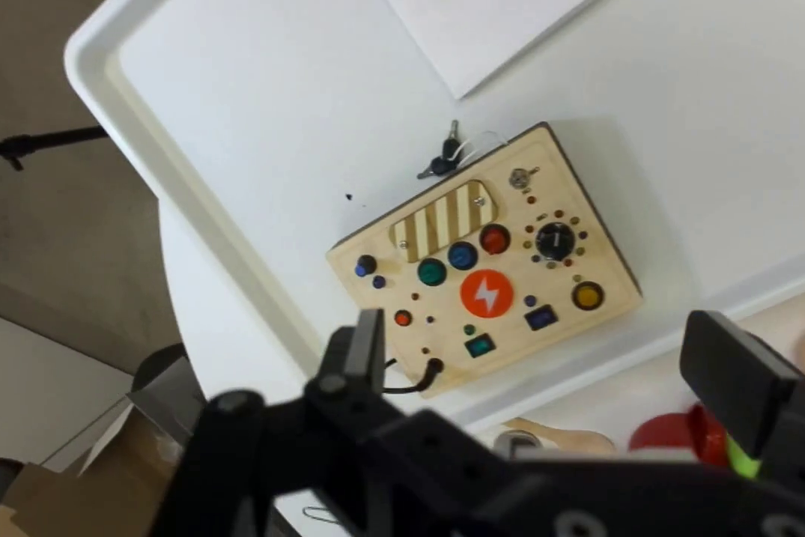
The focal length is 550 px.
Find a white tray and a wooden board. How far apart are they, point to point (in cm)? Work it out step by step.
White tray: pixel (722, 105), depth ≈ 36.9 cm
Wooden board: pixel (549, 202), depth ≈ 38.3 cm
Gap in the image plane ≈ 12.9 cm
Depth gap = 38.3 - 36.9 = 1.4 cm
Distance = √(gap in the image plane² + depth gap²) = √(12.9² + 1.4²) = 13.0 cm
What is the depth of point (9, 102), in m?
1.30
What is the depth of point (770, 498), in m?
0.08
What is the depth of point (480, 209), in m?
0.39
